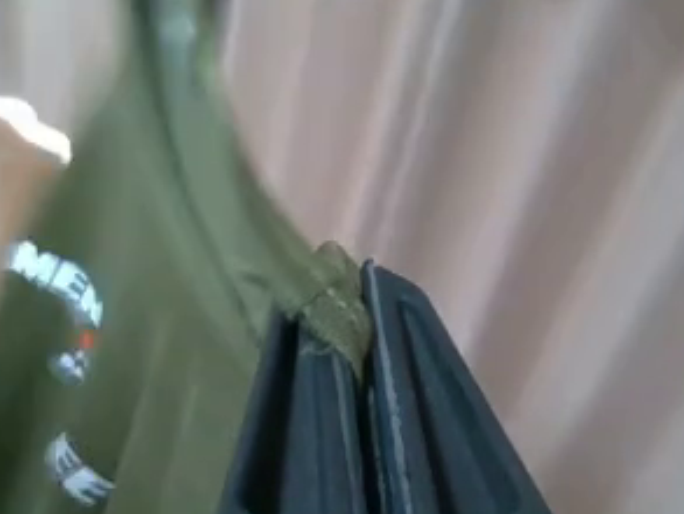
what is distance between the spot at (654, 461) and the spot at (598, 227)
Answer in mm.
313 mm.
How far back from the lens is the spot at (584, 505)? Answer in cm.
102.9 cm.
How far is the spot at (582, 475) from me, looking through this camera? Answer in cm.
101.0 cm.
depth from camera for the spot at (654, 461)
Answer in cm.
93.9 cm.
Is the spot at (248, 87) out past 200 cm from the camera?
No.
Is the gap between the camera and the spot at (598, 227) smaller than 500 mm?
No.
